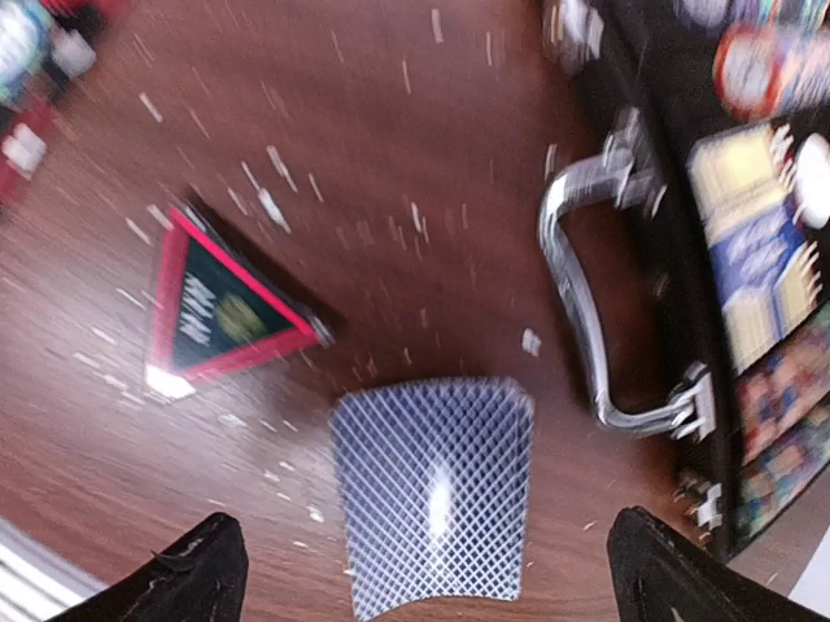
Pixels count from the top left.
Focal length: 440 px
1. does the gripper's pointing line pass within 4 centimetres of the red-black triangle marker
no
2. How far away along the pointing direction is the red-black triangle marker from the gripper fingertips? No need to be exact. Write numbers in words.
five centimetres
